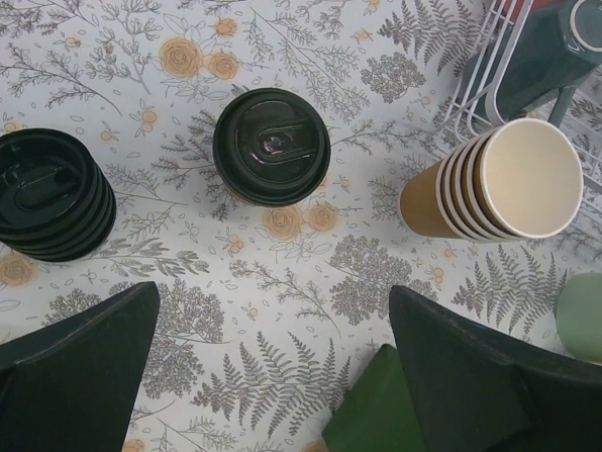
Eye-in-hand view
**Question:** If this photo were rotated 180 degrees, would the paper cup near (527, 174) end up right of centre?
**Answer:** no

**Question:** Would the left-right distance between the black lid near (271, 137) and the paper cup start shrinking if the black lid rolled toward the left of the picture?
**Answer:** no

